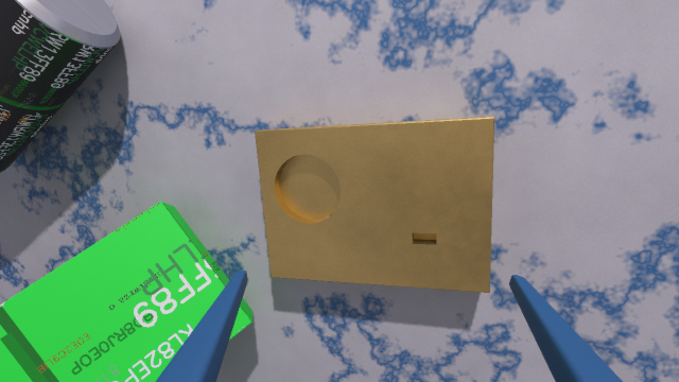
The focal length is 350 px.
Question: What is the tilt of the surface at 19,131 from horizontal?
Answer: 86°

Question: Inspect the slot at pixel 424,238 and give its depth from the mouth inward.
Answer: 0.6 centimetres

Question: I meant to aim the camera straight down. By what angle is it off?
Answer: 20°

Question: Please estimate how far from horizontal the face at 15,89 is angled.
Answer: 56°

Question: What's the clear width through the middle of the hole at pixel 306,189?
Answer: 3.4 centimetres

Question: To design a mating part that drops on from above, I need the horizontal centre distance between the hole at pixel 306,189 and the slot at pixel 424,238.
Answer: 6.0 centimetres

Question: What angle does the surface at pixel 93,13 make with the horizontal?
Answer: 90°

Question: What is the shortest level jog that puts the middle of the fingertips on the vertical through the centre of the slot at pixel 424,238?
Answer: 1.4 centimetres

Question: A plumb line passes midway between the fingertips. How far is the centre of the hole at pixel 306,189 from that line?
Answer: 4.7 centimetres

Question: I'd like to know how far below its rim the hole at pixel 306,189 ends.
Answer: 0.6 centimetres

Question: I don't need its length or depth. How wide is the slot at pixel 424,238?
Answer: 0.5 centimetres

